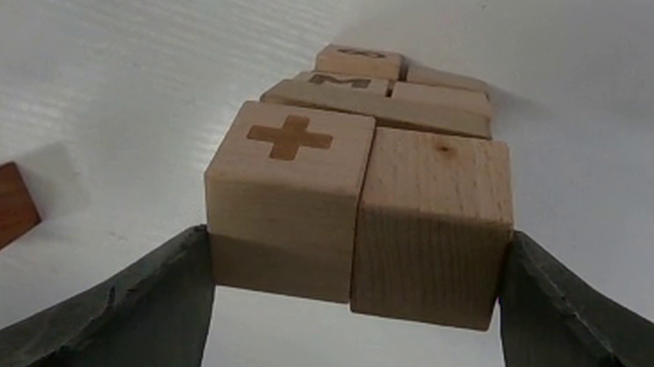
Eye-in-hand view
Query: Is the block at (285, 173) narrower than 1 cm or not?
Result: No.
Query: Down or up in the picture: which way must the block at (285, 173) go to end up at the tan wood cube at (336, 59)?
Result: Up.
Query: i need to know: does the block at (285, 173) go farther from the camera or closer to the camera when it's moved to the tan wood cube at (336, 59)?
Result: Farther.
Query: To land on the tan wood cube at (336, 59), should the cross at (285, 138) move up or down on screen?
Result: Up.
